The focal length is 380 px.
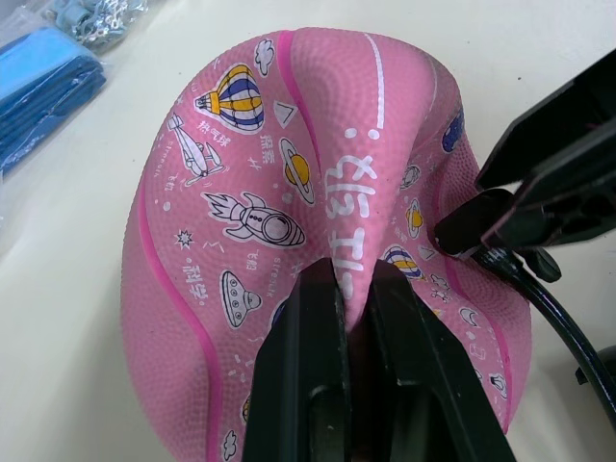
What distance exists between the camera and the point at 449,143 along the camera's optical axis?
0.15m

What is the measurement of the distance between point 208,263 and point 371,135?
0.07 meters

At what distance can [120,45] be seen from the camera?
0.42 meters

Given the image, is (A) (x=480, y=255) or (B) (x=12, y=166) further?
(B) (x=12, y=166)

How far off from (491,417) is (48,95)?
434mm

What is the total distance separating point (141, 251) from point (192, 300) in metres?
0.03

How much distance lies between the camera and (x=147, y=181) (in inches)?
5.17

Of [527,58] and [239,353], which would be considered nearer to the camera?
[239,353]

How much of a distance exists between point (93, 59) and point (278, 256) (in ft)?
1.25

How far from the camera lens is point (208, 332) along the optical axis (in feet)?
0.37

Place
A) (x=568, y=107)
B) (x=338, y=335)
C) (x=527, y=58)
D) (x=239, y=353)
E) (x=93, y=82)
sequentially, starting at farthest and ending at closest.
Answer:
(x=93, y=82), (x=527, y=58), (x=568, y=107), (x=239, y=353), (x=338, y=335)

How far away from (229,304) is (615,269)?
0.21m

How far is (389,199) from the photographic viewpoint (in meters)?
0.08

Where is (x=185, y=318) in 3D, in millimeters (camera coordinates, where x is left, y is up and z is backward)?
(37, -27, -115)

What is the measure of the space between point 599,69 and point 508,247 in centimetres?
7.2

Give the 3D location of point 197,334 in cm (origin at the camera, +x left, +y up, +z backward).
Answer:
(3.3, -3.1, -11.3)

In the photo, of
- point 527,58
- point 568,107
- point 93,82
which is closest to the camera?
point 568,107

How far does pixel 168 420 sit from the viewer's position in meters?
0.11

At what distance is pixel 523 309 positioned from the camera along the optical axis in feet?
0.47

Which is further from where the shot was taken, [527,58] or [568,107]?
[527,58]

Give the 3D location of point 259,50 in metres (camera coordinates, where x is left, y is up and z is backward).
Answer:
(0.015, 0.056, -0.116)

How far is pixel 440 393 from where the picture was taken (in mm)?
57

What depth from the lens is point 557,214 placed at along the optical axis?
11.6 centimetres
